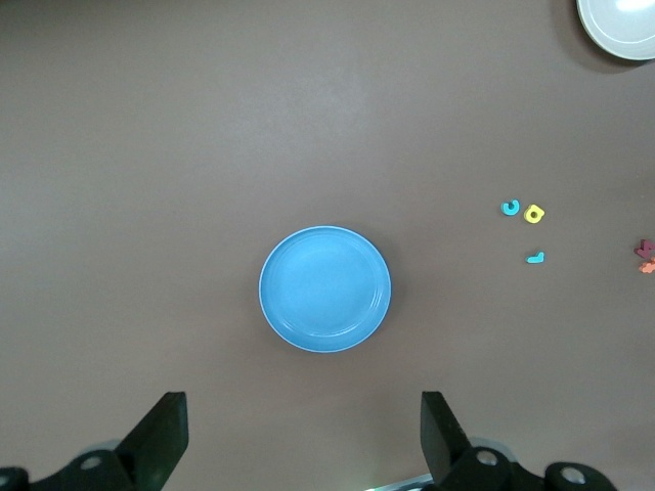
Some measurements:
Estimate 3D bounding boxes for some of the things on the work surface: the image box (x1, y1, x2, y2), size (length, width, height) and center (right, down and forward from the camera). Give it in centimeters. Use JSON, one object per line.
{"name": "blue plate", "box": [259, 226, 391, 353], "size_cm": [19.3, 19.1, 1.8], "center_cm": [-0.4, 6.8, 60.9]}

